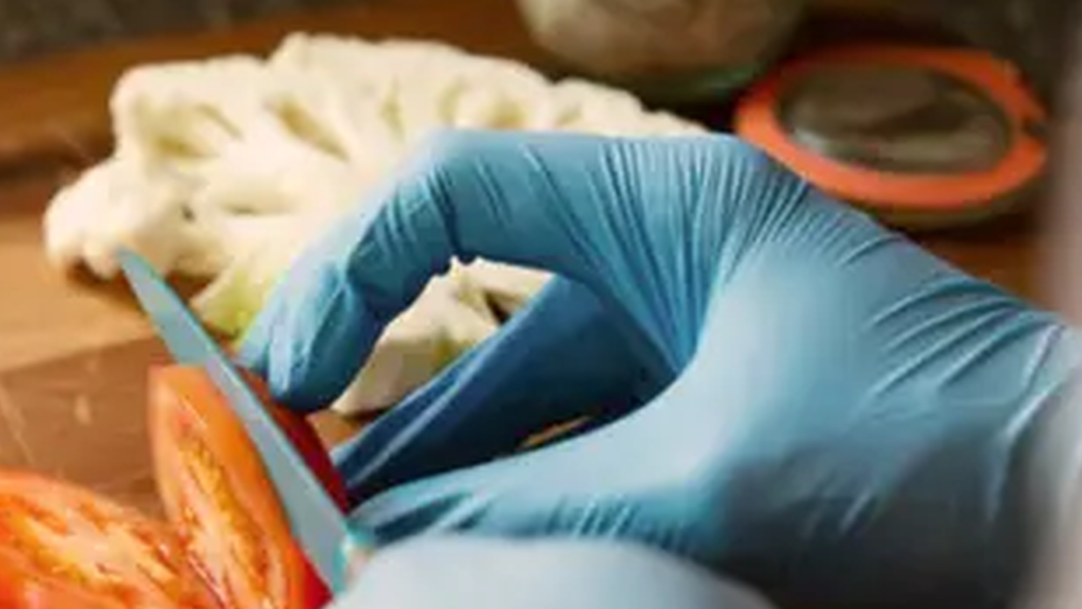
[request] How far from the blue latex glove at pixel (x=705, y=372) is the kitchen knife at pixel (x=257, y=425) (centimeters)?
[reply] 9.1
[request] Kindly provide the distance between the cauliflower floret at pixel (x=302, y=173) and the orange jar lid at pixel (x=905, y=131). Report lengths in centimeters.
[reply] 16.7
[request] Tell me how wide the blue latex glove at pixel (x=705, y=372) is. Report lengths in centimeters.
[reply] 8.2
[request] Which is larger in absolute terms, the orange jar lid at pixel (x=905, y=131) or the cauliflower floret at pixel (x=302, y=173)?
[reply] cauliflower floret
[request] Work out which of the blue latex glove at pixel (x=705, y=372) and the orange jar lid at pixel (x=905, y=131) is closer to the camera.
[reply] blue latex glove
